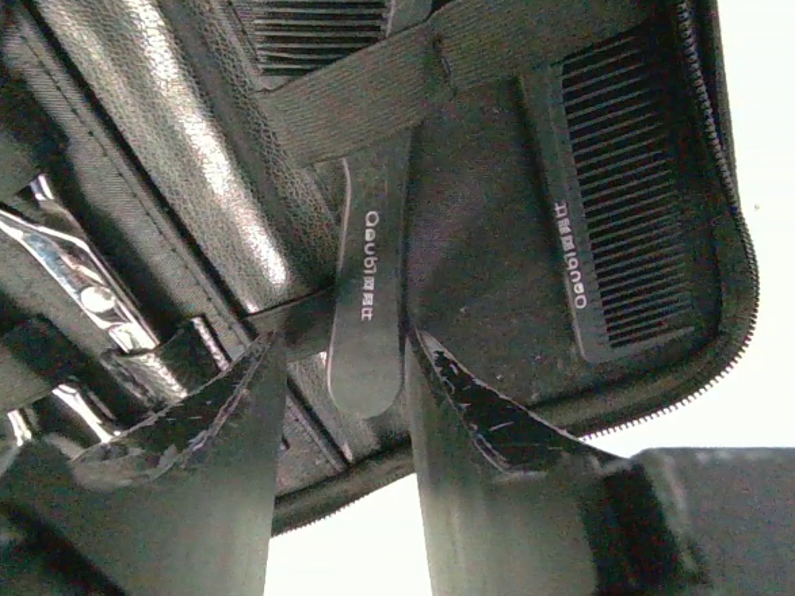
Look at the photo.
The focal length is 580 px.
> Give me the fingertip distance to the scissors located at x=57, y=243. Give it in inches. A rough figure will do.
3 in
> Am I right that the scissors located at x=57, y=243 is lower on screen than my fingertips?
no
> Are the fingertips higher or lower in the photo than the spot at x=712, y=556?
higher
